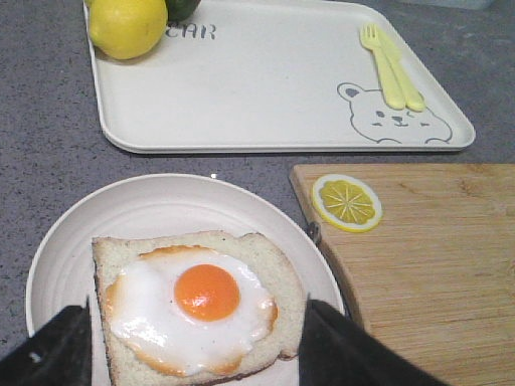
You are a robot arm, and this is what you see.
i wonder if the fried egg is wider than 200 mm
True or false?
Answer:
False
Distance of the bread seen at 136,382 relative to the fried egg seen at 189,307?
Answer:
54 mm
what is distance of the bread to the camera
Answer:
275 mm
